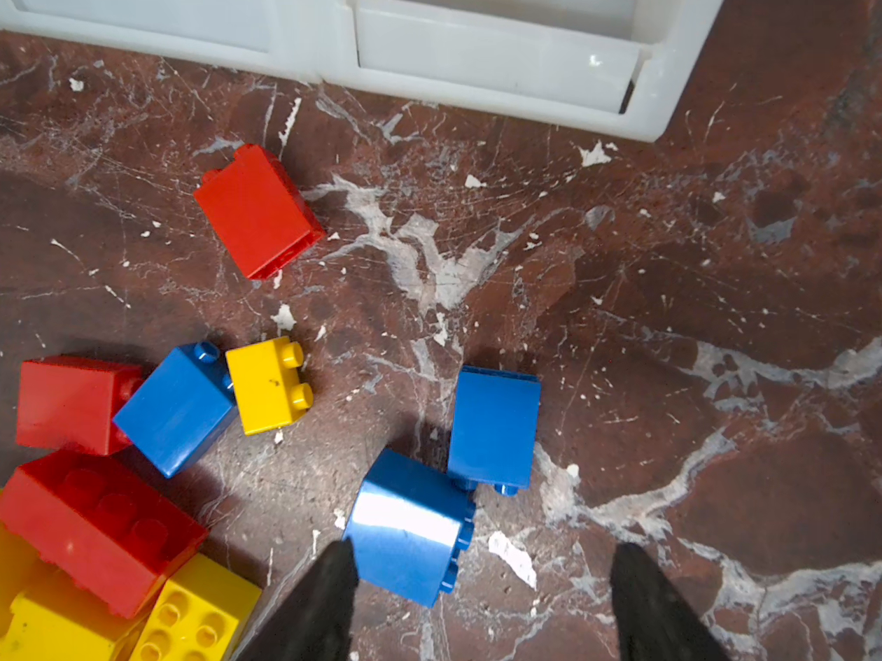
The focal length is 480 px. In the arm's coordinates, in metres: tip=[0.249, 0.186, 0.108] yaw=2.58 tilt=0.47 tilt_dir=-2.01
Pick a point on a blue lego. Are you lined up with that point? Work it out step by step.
Blue lego: at (412, 519)
Spot straight below the gripper: (486, 434)
Offset right in the picture ≈ -0.025 m
Offset up in the picture ≈ -0.024 m
Picture right, in the arm's axes = (cos(yaw), sin(yaw)) = (cos(2.58), sin(2.58)) = (-0.846, 0.533)
Picture up, in the arm's axes = (-sin(yaw), cos(yaw)) = (-0.533, -0.846)
Move = offset right × picture right + offset up × picture up = -0.025 × (-0.846, 0.533) + (-0.024) × (-0.533, -0.846) = (0.034, 0.007) m
Goal = tip + move = (0.249, 0.186) + (0.034, 0.007) = (0.283, 0.193) m
Length of the move = √(0.034² + 0.007²) = 0.035 m
Lined up (within 0.02 m)? 0.035 ≥ 0.02, so no
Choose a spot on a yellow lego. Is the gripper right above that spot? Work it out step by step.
Yellow lego: at (207, 600)
Spot straight below the gripper: (486, 434)
Offset right in the picture ≈ -0.108 m
Offset up in the picture ≈ -0.061 m
Picture right, in the arm's axes = (cos(yaw), sin(yaw)) = (cos(2.58), sin(2.58)) = (-0.846, 0.533)
Picture up, in the arm's axes = (-sin(yaw), cos(yaw)) = (-0.533, -0.846)
Move = offset right × picture right + offset up × picture up = -0.108 × (-0.846, 0.533) + (-0.061) × (-0.533, -0.846) = (0.124, -0.006) m
Goal = tip + move = (0.249, 0.186) + (0.124, -0.006) = (0.373, 0.180) m
Length of the move = √(0.124² + (-0.006)²) = 0.124 m
Lined up (within 0.02 m)? 0.124 ≥ 0.02, so no
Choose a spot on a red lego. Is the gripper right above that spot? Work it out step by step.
Red lego: at (263, 222)
Spot straight below the gripper: (486, 434)
Offset right in the picture ≈ -0.085 m
Offset up in the picture ≈ 0.077 m
Picture right, in the arm's axes = (cos(yaw), sin(yaw)) = (cos(2.58), sin(2.58)) = (-0.846, 0.533)
Picture up, in the arm's axes = (-sin(yaw), cos(yaw)) = (-0.533, -0.846)
Move = offset right × picture right + offset up × picture up = -0.085 × (-0.846, 0.533) + 0.077 × (-0.533, -0.846) = (0.031, -0.110) m
Goal = tip + move = (0.249, 0.186) + (0.031, -0.110) = (0.280, 0.076) m
Length of the move = √(0.031² + (-0.110)²) = 0.114 m
Lined up (within 0.02 m)? 0.114 ≥ 0.02, so no
